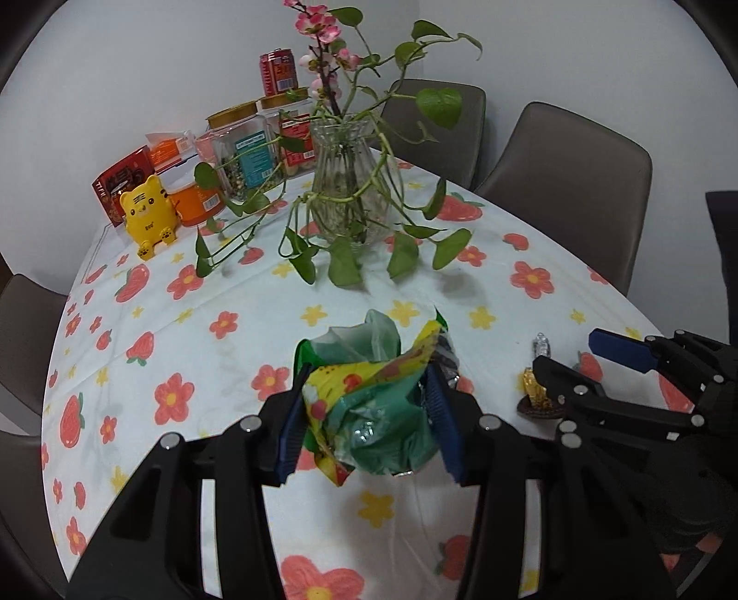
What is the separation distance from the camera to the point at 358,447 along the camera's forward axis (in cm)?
8.1

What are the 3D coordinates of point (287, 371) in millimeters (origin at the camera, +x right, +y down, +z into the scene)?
(-70, 60, 225)

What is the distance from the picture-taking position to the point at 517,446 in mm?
61

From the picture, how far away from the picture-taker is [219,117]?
34.6 cm

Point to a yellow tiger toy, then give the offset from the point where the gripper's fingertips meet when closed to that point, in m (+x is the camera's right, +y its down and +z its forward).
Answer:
[145,213], offset (-0.387, -0.185, 0.225)

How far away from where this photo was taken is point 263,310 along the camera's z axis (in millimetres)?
272

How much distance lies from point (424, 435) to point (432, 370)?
0.080ft

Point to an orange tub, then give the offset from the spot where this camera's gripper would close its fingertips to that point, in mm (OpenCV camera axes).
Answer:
[199, 203], offset (-294, -199, 268)

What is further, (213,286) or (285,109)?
(285,109)

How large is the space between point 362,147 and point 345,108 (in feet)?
0.181

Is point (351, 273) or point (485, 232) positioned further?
point (485, 232)

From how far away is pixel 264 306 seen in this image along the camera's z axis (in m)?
0.276

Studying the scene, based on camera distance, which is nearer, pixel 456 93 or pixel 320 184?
pixel 456 93

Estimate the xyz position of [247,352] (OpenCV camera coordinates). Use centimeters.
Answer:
(-11.4, 4.8, 23.9)

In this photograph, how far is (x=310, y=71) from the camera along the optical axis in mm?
222

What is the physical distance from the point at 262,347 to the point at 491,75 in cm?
98.4

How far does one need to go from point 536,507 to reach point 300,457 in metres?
0.162

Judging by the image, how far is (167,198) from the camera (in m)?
0.389

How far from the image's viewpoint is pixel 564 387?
108mm
